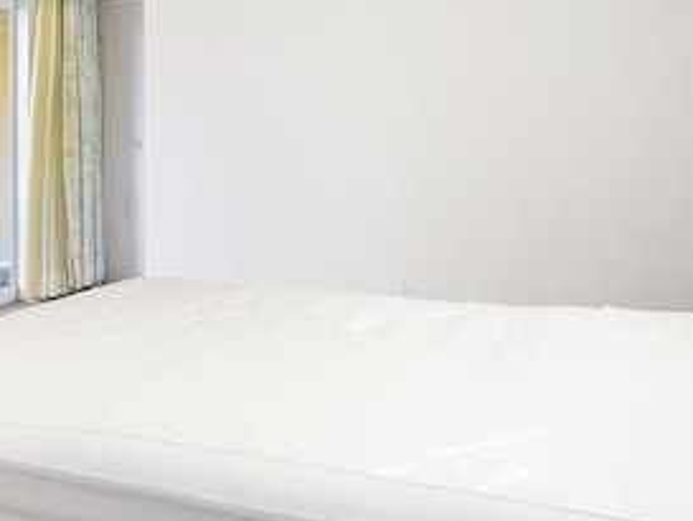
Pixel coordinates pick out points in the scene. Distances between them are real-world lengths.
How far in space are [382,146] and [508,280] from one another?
0.93 m

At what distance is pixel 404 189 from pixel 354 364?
2815 millimetres

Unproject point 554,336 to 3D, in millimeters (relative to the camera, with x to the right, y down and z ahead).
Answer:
(503, 182, 2380)

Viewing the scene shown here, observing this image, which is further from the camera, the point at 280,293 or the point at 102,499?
the point at 280,293

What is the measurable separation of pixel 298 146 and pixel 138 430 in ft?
11.3

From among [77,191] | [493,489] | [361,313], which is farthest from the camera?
[77,191]

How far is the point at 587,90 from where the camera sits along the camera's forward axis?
4.55 meters

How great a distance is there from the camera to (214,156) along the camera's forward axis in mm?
4948

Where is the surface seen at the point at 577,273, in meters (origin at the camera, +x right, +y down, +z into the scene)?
(1.10, 0.04, 4.65)

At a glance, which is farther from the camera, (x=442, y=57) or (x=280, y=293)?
(x=442, y=57)

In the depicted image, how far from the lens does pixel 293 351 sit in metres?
2.13

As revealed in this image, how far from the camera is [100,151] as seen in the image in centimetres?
593

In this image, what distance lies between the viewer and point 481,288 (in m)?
4.71

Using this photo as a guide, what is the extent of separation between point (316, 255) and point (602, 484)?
11.6 ft

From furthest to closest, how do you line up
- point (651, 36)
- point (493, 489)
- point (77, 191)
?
point (77, 191)
point (651, 36)
point (493, 489)

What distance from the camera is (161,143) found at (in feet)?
16.4

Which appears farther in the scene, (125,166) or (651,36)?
(125,166)

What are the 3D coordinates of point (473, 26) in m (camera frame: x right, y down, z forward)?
(0.64, -1.21, 4.61)

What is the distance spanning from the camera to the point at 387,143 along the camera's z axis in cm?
476

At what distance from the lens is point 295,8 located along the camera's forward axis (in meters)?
4.78

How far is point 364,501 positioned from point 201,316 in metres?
1.22

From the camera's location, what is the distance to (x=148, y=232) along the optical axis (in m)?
5.08

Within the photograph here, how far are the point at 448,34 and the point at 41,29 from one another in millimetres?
2659
